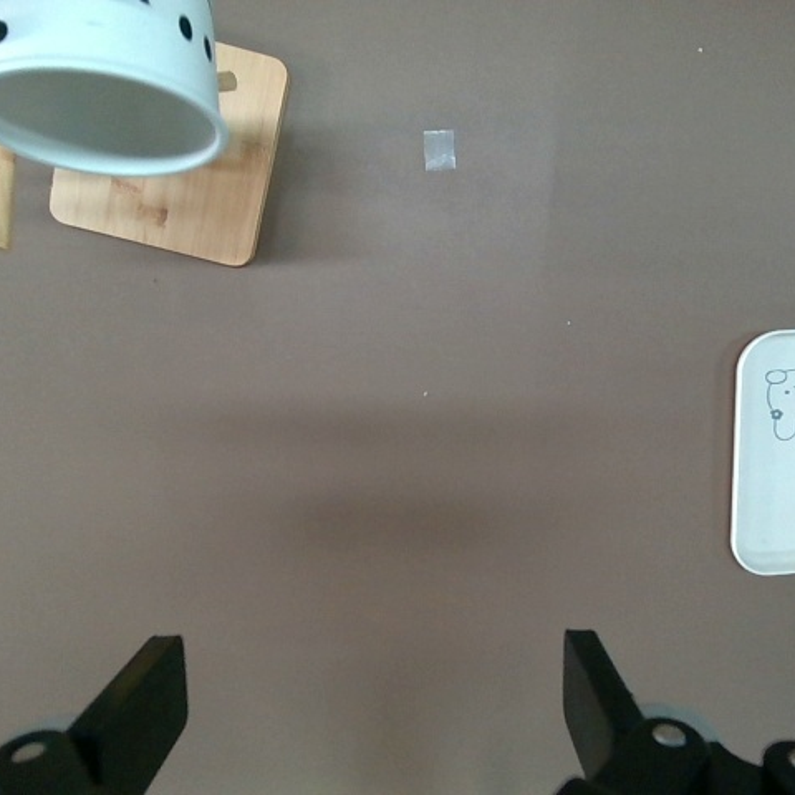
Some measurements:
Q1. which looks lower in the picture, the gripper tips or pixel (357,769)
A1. pixel (357,769)

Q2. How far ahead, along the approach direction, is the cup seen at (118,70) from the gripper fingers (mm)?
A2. 72 mm

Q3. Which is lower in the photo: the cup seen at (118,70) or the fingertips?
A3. the fingertips

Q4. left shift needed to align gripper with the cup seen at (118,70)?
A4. yes

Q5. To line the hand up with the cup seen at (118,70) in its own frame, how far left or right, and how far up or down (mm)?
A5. 94 mm left / 173 mm up

